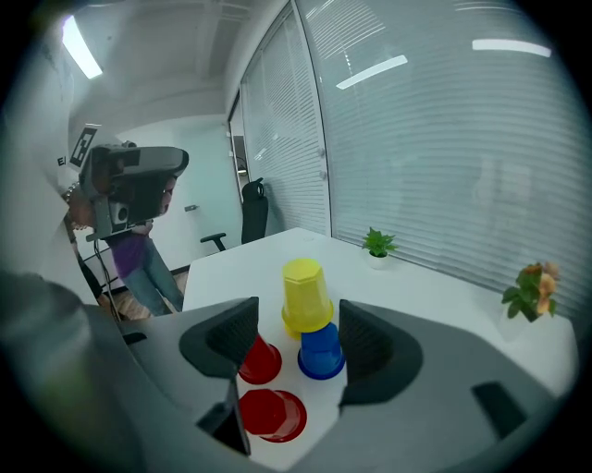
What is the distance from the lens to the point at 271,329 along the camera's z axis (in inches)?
9.27

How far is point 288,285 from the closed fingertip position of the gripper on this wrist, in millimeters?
41

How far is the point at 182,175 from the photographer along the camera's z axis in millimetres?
1686

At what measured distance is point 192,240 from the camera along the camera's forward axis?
75.96 inches

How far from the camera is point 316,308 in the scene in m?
0.150

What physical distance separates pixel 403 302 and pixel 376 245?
0.163 meters

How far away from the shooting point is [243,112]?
1.154 meters

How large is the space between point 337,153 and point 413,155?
27.8 centimetres

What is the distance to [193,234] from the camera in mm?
1918

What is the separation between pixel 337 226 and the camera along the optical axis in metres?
0.600

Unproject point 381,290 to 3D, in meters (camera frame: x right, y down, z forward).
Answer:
(0.196, 0.130, 0.283)

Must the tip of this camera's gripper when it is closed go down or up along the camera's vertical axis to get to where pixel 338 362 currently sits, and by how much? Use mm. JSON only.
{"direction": "down", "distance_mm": 118}

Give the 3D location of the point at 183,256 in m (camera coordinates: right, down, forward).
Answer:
(-1.834, 0.357, 1.900)

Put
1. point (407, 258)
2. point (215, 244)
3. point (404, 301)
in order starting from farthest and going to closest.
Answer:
point (215, 244), point (407, 258), point (404, 301)

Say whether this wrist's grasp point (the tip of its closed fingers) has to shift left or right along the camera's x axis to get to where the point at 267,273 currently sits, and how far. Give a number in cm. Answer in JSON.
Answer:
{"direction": "left", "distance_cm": 8.2}

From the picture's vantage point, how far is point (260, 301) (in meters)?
0.310

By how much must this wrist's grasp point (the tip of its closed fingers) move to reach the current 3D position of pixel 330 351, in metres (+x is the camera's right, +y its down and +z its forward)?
(0.045, 0.078, 0.021)

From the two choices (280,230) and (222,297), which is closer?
(222,297)

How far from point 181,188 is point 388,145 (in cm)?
247.7

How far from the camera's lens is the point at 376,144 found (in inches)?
14.09

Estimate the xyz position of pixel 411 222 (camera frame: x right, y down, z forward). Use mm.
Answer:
(335, -36, 344)

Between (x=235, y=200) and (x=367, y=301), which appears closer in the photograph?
(x=367, y=301)

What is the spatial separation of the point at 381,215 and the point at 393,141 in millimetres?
233

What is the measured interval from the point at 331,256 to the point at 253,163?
1206 mm

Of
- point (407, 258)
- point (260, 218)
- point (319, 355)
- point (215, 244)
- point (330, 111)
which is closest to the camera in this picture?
point (319, 355)

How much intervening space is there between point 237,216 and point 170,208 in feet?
3.509

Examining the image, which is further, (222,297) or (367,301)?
(222,297)
